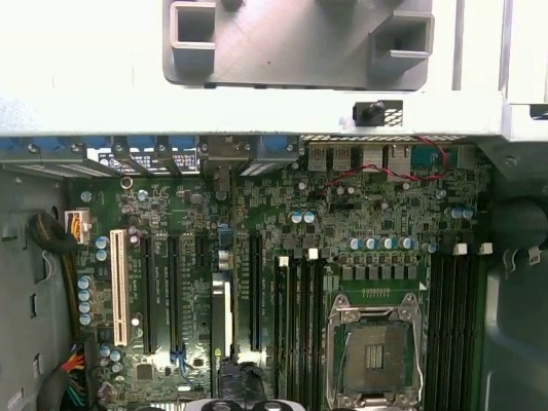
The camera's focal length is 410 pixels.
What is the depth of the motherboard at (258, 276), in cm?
32.1
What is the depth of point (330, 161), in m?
0.29
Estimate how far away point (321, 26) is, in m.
0.31
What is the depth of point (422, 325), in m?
0.32
